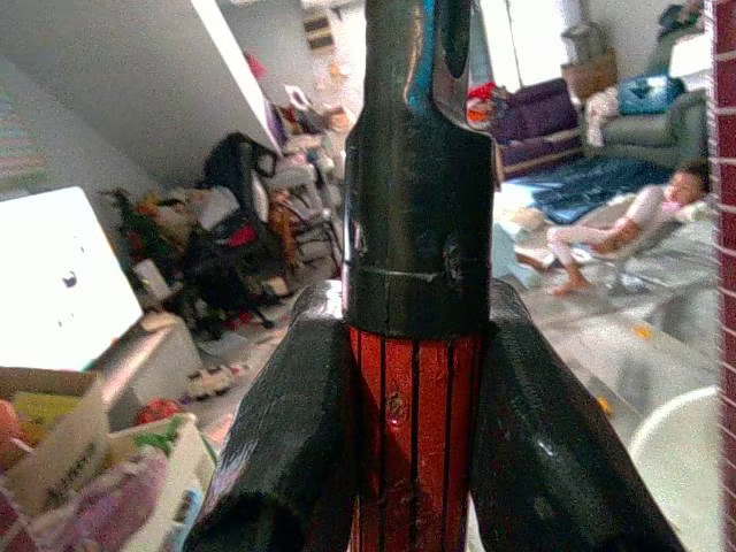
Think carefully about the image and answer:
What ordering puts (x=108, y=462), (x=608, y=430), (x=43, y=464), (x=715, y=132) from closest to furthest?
(x=608, y=430) < (x=715, y=132) < (x=43, y=464) < (x=108, y=462)

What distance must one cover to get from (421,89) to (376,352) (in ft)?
0.12

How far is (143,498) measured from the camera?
812 mm

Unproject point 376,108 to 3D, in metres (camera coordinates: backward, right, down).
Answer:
(-0.067, 0.001, -0.024)

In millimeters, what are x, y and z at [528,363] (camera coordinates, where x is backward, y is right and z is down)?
(-64, 21, 12)

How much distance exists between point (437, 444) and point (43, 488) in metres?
1.07

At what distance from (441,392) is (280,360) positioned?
0.078 feet

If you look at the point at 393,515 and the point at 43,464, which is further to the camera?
the point at 43,464

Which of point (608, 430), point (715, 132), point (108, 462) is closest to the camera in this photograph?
point (608, 430)

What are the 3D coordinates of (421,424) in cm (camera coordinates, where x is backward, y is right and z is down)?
(-7.0, 0.7, 2.2)

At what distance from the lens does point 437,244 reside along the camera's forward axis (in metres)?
0.07

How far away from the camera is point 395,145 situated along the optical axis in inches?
2.57

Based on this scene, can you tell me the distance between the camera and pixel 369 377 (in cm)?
7.0

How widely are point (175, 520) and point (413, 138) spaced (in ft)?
4.29

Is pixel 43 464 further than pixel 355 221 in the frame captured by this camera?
Yes

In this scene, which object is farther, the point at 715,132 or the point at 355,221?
the point at 715,132

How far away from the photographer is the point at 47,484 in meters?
0.88

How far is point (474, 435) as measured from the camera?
0.237 ft

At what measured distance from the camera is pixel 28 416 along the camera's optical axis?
3.288ft

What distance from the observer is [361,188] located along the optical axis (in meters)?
0.07

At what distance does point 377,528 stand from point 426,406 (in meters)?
0.03

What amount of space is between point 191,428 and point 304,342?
44.27 inches

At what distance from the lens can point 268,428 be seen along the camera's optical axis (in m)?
0.06
